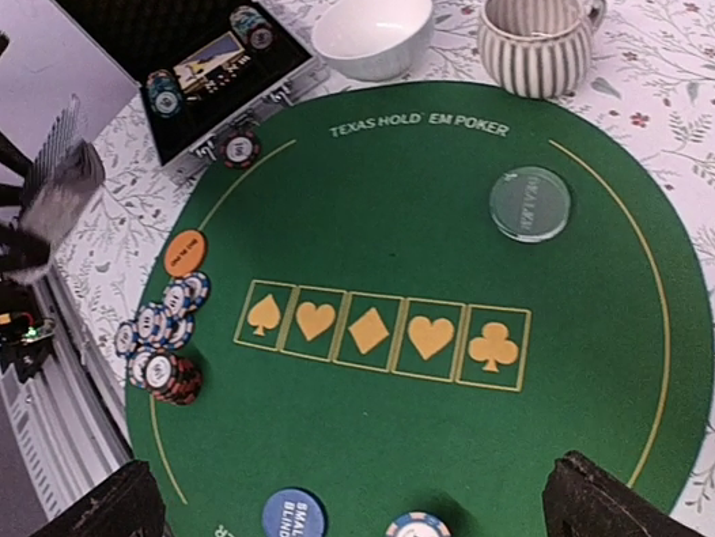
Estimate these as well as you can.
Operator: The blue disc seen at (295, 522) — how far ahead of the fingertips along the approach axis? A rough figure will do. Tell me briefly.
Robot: Around 11 cm to go.
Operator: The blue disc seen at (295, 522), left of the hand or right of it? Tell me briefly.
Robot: Looks like left.
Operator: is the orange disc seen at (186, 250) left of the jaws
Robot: Yes.
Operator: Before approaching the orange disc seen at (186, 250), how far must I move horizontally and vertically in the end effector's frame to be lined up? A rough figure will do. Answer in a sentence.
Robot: Go 15 cm left and 9 cm down.
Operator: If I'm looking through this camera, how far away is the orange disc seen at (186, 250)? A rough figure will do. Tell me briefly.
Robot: Maybe 43 cm.
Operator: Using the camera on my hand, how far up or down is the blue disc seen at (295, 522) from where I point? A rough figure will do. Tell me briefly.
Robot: Estimate: 20 cm down.
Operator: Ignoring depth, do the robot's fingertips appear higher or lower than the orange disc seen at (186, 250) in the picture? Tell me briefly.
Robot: The robot's fingertips are lower in the picture.
